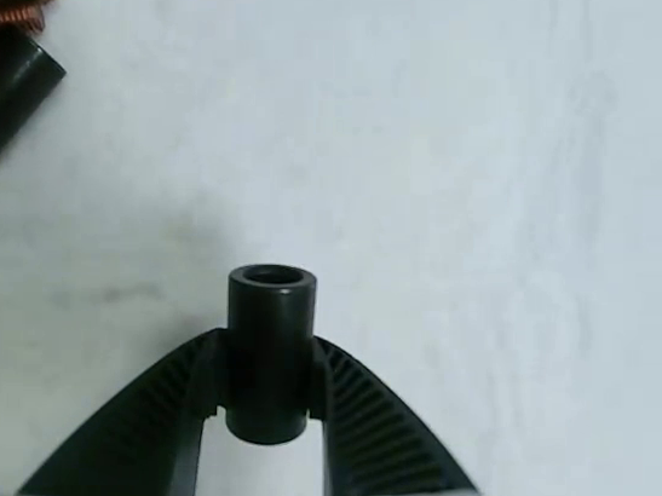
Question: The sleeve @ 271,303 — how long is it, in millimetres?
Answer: 43

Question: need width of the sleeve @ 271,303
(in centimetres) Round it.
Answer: 2

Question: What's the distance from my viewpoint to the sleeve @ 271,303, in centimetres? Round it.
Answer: 12

